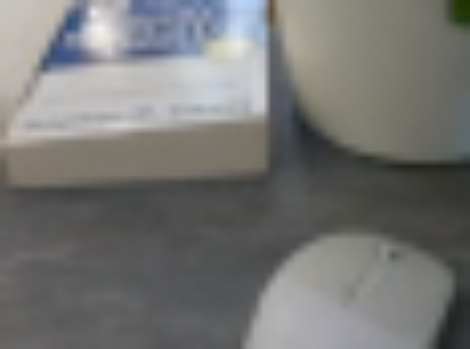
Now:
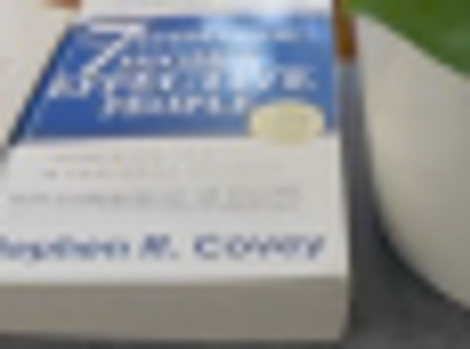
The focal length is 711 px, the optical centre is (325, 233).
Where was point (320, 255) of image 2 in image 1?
[253, 108]
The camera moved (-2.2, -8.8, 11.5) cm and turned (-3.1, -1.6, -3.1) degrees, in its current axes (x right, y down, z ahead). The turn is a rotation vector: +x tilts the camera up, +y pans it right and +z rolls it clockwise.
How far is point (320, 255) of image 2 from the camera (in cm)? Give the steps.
Match in image 1: (253, 108)
Lens distortion: small
Corrected for the turn = (253, 108) rotated by (3.1, 1.6, 3.1) degrees = (280, 65)
Disparity in y = 65 - 255 = -190 px
Pixels from centre = 65 - 233 = -168 px
Depth = (focal length * move down - pixels from centre * move ahead) / disparity = (711 * (-8.8) - (-168) * 11.5) / (-190) = (-6256.8 - (-1932)) / (-190) = -4324.8 / (-190) = 22.8 cm
